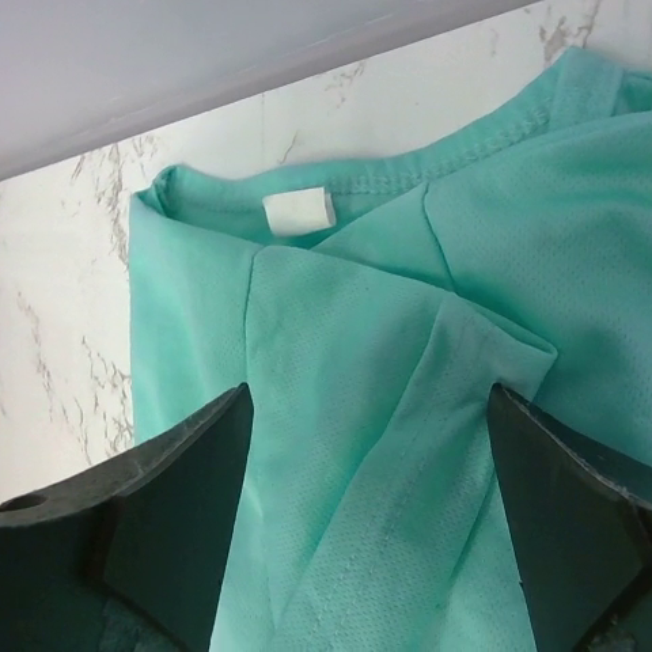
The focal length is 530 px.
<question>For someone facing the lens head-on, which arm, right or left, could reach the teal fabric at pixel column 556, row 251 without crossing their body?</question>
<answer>left</answer>
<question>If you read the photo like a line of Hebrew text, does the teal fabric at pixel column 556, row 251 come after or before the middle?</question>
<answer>before</answer>
